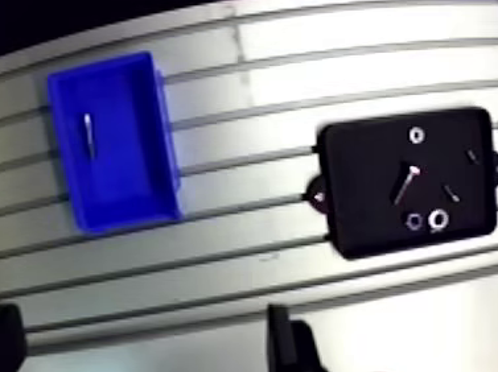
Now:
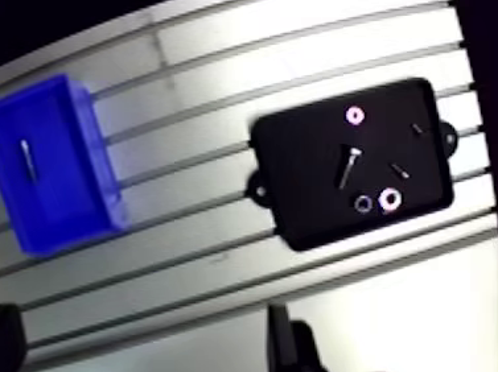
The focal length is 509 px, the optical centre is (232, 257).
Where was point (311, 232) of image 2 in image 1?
[361, 242]
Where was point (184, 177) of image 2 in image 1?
[246, 173]
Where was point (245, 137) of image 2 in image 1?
[310, 142]
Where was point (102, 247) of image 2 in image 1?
[154, 232]
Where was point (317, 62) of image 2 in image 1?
[388, 79]
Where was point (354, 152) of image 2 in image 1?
[413, 170]
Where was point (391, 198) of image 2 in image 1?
[439, 219]
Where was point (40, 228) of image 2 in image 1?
[96, 206]
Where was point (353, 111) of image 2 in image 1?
[415, 131]
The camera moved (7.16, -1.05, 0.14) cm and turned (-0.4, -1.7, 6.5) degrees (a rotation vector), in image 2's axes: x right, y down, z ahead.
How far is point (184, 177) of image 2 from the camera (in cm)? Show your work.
Match in image 1: (246, 173)
Lens distortion: small
With the camera's turn undone = (246, 173) rotated by (0.4, 1.7, -6.5) degrees = (251, 167)
Parallax in x = 251 − 184 = 67 px
Pixels from centre = 251 − 232 = 19 px
Depth = (focal length × move right − pixels from centre × move ahead) ÷ parallax = (509 × 7.16 − 19 × 0.14) ÷ 67 = (3644.44 − 2.66) ÷ 67 = 3641.78 ÷ 67 = 54.4 cm
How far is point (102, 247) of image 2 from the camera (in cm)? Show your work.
Match in image 1: (154, 232)
Lens distortion: small
With the camera's turn undone = (154, 232) rotated by (0.4, 1.7, -6.5) degrees = (167, 237)
Parallax in x = 167 − 102 = 65 px
Pixels from centre = 167 − 232 = -65 px
Depth = (focal length × move right − pixels from centre × move ahead) ÷ parallax = (509 × 7.16 − (-65) × 0.14) ÷ 65 = (3644.44 − (-9.1)) ÷ 65 = 3653.54 ÷ 65 = 56.2 cm
